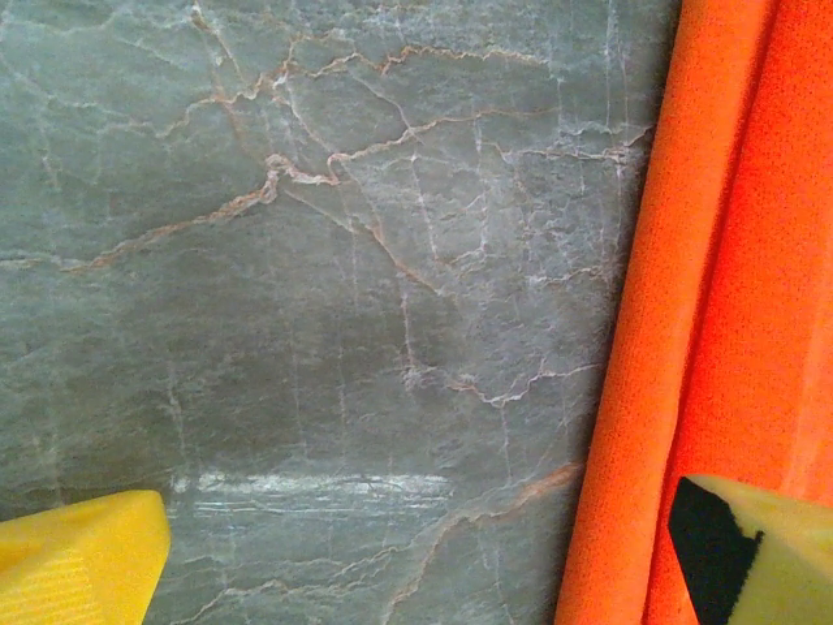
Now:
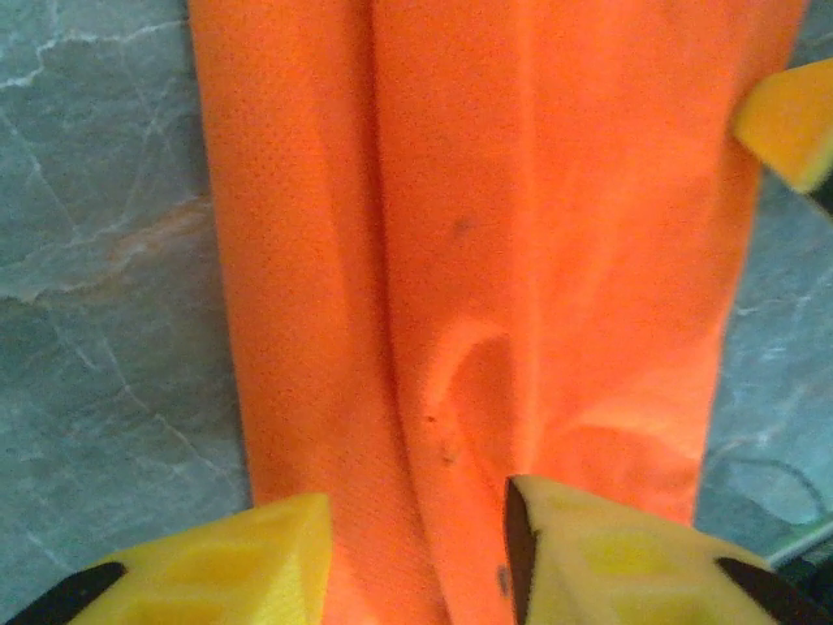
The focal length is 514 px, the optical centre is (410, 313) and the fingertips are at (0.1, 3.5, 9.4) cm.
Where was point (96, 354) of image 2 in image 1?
[490, 559]
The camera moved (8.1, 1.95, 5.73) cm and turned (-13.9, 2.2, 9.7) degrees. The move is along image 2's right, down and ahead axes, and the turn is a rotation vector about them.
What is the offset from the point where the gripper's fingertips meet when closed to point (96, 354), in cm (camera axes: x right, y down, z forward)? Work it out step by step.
In image 1: (490, 559)
Lens distortion: small
With the camera's turn undone = (490, 559) rotated by (13.9, -2.2, -9.7) degrees = (492, 405)
Disparity in x = 492 - 96 = 396 px
Pixels from centre = 492 - 410 = 82 px
Depth = (focal length × move right - pixels from centre × move ahead) / disparity = (514 × 8.1 - 82 × 5.73) / 396 = (4163.4 - 469.86) / 396 = 3693.54 / 396 = 9.3 cm
Right of the camera = (x - centre x) × depth / focal length = (96 - 410) × 9.3 / 514 = -5.7 cm
Down from the camera = (y - centre y) × depth / focal length = (354 - 313) × 9.3 / 514 = 0.7 cm
Offset = (right, down, depth) - fingertips = (-5.7, 0.7, 9.3) - (0.1, 3.5, 9.4) = (-5.8, -2.8, -0.1) cm
Between the fingers? no
